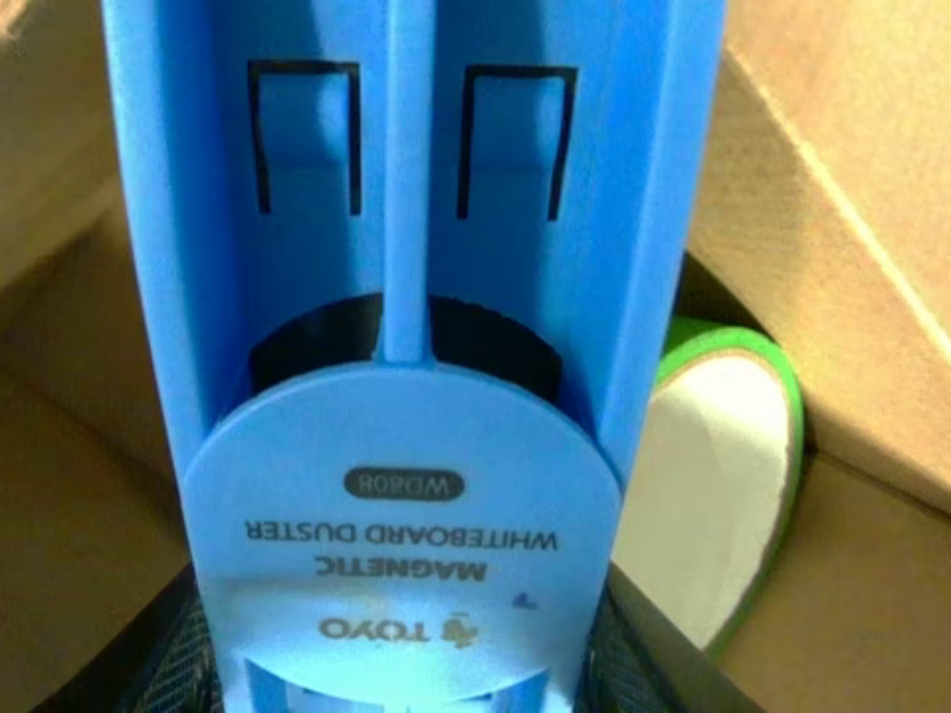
Vertical direction of the blue magnetic whiteboard duster located at (413,161) from the green tape roll located at (712,492) in the frame: up
from the camera's view, the blue magnetic whiteboard duster located at (413,161) is, relative to the green tape roll located at (712,492), on the left.
toward the blue magnetic whiteboard duster located at (413,161), the camera-relative depth direction for the green tape roll located at (712,492): closer
